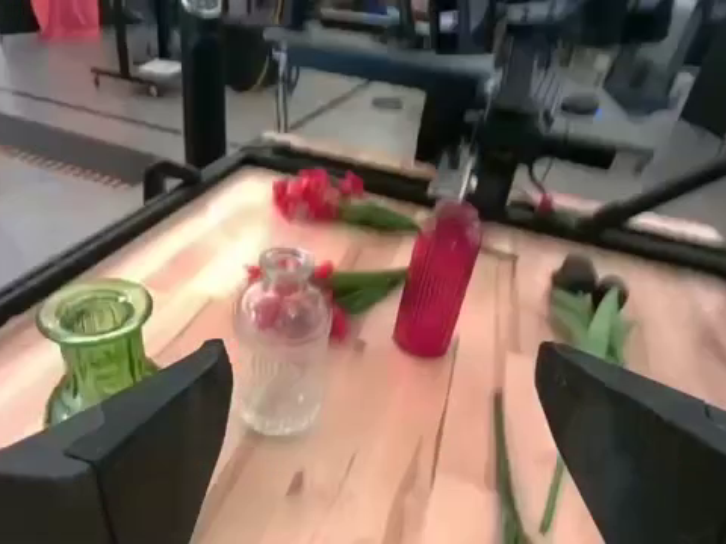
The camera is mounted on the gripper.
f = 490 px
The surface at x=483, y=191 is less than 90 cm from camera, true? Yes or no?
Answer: yes
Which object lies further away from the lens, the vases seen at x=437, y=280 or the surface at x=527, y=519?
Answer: the vases seen at x=437, y=280
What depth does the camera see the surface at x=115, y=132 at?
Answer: 311.2 cm
